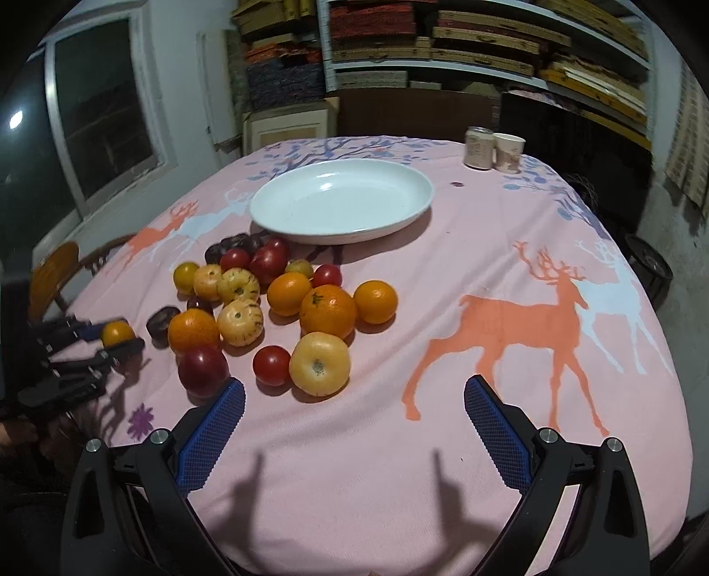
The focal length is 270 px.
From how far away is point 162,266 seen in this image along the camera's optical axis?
0.32 metres

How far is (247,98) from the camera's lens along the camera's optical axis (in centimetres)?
135.2

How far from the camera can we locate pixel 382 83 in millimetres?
1121

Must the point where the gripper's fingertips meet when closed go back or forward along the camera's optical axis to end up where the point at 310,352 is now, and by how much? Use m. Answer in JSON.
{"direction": "forward", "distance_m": 0.047}

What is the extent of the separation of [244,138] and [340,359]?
5.930 ft

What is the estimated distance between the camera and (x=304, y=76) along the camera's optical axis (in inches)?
47.48

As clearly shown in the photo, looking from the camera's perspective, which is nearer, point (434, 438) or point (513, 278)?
point (434, 438)

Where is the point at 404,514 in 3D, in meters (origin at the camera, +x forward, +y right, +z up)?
(0.122, 0.028, -0.123)

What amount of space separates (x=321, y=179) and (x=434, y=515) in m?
0.47

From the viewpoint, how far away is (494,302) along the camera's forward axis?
0.23m

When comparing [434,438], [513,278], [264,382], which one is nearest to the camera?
[434,438]

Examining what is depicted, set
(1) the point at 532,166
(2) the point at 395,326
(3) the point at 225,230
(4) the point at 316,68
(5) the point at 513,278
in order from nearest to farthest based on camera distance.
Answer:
(2) the point at 395,326
(5) the point at 513,278
(3) the point at 225,230
(1) the point at 532,166
(4) the point at 316,68

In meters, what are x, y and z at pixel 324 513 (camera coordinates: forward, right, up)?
(0.125, -0.019, -0.124)

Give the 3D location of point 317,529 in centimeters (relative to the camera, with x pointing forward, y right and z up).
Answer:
(11.7, -2.3, -13.3)

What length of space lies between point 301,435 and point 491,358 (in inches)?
6.00

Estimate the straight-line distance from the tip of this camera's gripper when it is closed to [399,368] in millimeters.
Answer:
72

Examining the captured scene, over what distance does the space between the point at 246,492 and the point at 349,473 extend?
0.225 feet

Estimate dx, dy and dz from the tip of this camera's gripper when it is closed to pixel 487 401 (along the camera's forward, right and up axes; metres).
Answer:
(-0.043, 0.046, 0.000)

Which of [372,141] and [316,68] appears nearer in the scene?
[372,141]

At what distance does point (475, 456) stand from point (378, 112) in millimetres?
1530

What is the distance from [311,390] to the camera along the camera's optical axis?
0.569 feet

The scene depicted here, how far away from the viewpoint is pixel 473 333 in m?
0.21

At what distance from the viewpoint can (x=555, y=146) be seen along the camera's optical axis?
0.90 metres

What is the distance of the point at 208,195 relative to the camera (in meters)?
0.47

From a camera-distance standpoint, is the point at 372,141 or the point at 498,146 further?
the point at 372,141

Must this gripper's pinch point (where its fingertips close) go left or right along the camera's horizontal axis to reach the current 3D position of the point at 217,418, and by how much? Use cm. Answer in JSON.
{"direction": "left", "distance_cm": 5.0}

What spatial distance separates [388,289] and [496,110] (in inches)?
55.27
